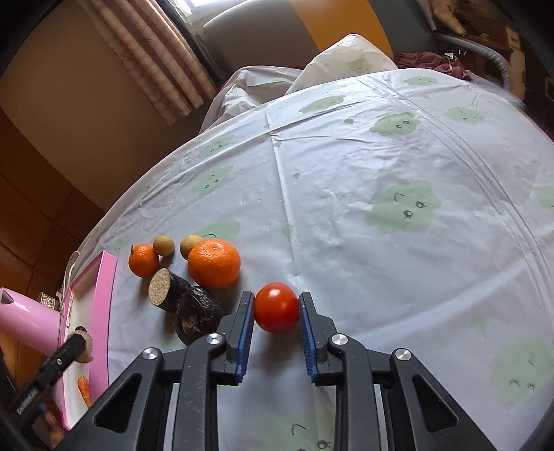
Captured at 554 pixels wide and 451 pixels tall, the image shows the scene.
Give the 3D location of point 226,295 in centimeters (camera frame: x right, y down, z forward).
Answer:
(-3.8, 4.1, 16.0)

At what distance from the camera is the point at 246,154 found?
0.256m

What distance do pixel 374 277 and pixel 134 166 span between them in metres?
1.527

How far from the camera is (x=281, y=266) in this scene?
0.503ft

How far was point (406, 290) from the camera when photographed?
107 mm

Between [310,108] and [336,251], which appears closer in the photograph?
[336,251]

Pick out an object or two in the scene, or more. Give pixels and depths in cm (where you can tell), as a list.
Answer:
- small carrot (84,389)
- pink hair dryer (28,324)
- red tomato (277,307): 11.0 cm

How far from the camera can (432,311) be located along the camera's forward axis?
0.093 m

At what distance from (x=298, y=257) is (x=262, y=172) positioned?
0.116 metres

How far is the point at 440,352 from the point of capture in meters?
0.079

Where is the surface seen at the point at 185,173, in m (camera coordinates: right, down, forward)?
(-0.143, -0.108, 0.304)

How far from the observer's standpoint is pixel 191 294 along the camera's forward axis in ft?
0.443

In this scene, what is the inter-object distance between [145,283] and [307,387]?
0.210 metres

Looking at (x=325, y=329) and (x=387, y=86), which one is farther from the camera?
(x=387, y=86)

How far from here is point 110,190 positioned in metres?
1.238

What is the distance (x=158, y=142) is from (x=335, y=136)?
1241mm

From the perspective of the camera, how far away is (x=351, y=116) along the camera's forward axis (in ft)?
0.703

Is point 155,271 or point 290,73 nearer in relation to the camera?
point 155,271
